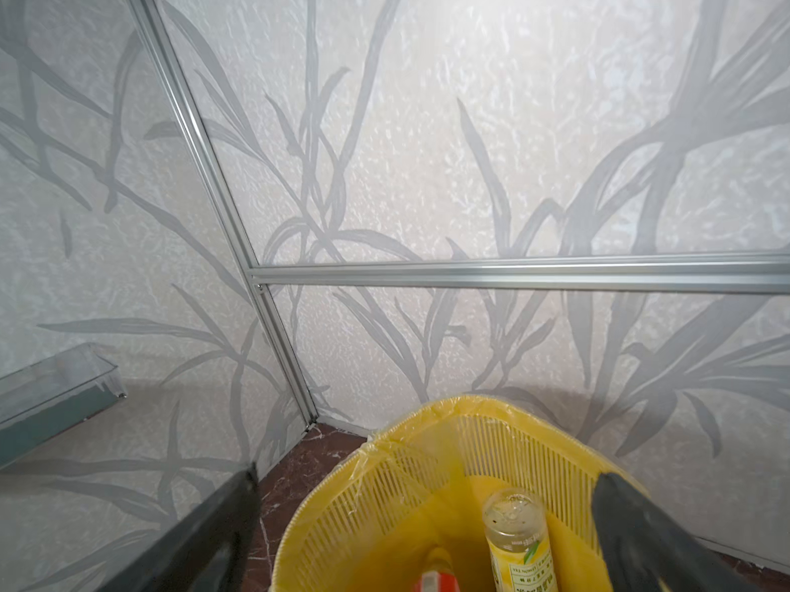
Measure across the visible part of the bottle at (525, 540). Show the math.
Real size ≈ 5.7 cm
Endpoints: (489, 547), (548, 537)
Size in the image = sqrt((548 - 489)^2 + (547 - 537)^2) = 60 px
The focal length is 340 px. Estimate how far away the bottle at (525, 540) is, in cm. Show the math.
Distance = focal length * real size / size in the image = 340 * 5.7 / 60 = 32.3 cm
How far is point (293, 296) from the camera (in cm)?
77.2
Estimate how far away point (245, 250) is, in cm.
76.7
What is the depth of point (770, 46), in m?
0.28
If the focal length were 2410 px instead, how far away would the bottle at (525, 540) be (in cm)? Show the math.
Distance = focal length * real size / size in the image = 2410 * 5.7 / 60 = 228.9 cm
